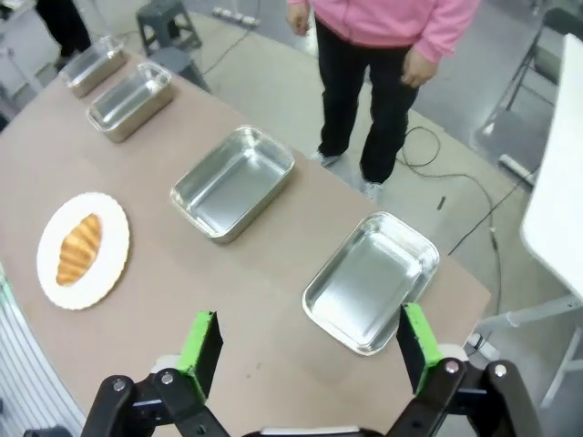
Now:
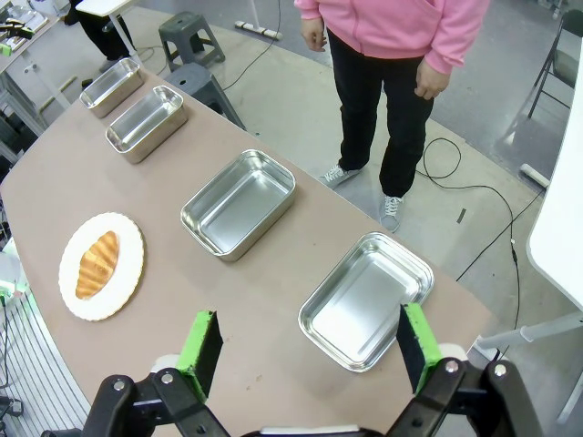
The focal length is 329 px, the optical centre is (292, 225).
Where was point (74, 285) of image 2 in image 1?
[54, 271]
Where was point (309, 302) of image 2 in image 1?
[312, 284]
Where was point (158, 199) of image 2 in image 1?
[143, 179]
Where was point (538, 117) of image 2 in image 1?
[517, 110]
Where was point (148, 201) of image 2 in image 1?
[133, 181]
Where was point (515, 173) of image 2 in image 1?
[494, 163]
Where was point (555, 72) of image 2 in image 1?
[535, 67]
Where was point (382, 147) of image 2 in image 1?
[363, 133]
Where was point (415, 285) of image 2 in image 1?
[417, 267]
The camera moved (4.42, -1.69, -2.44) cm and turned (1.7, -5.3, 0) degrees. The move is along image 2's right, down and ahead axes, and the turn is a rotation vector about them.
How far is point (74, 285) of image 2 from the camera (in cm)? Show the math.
Same point in image 1: (54, 271)
Lens distortion: too large to triangulate
Depth by eye: about 55.3 cm
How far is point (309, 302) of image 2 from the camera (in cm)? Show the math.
Same point in image 1: (312, 284)
Lens distortion: small
Without the rotation = (312, 284) rotated by (-1.7, 5.3, 0) degrees = (343, 295)
Parallax in x = 343 - 309 = 34 px
Pixels from centre = 343 - 292 = 51 px
Depth = (focal length * move right - pixels from centre * move ahead) / parallax = (329 * 4.42 - 51 * (-2.44)) / 34 = (1454.18 - (-124.44)) / 34 = 1578.62 / 34 = 46.4 cm
